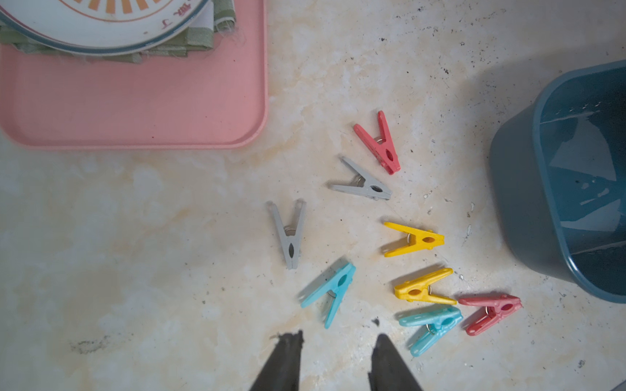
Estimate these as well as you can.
estimated depth of the spot at pixel <74, 348> ... 21.0 centimeters
the spot at pixel <444, 250> range from camera ... 22.1 centimeters
estimated depth of the pink tray seen at <130, 104> ... 22.8 centimeters
the spot at pixel <109, 272> distance from viewpoint ... 21.6 centimeters
the spot at pixel <344, 357> depth ... 21.0 centimeters
